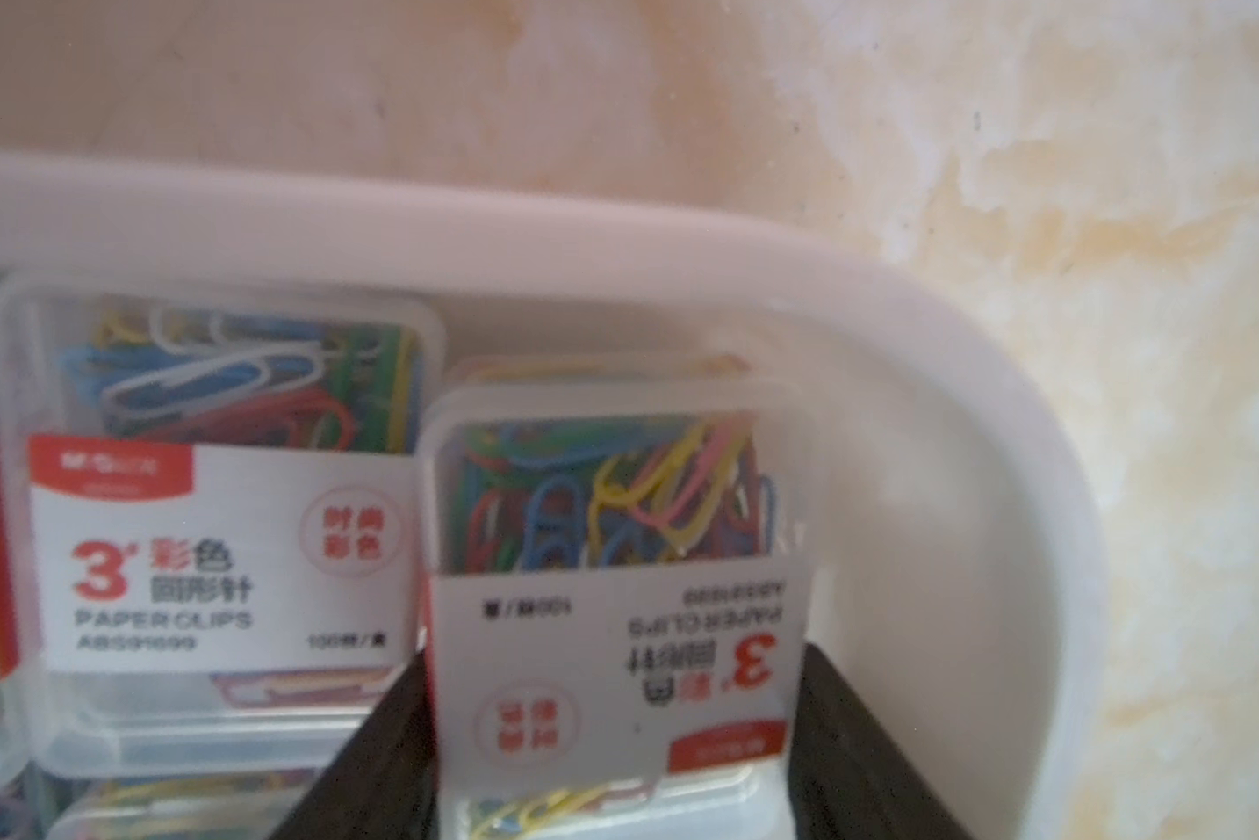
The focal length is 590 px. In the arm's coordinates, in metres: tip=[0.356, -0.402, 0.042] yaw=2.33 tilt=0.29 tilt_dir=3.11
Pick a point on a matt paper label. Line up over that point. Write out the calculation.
Matt paper label: pixel (612, 643)
Going straight down, the gripper lands at: (615, 676)
Offset right in the picture ≈ -0.003 m
Offset up in the picture ≈ 0.019 m
Picture right, in the arm's axes = (cos(yaw), sin(yaw)) = (cos(2.33), sin(2.33)) = (-0.688, 0.725)
Picture up, in the arm's axes = (-sin(yaw), cos(yaw)) = (-0.725, -0.688)
Move = offset right × picture right + offset up × picture up = -0.003 × (-0.688, 0.725) + 0.019 × (-0.725, -0.688) = (-0.012, -0.015) m
Target = tip + move = (0.356, -0.402) + (-0.012, -0.015) = (0.344, -0.417) m
Length of the move = √((-0.012)² + (-0.015)²) = 0.019 m
Lined up to begin with (within 0.02 m)? 0.019 < 0.02, so yes
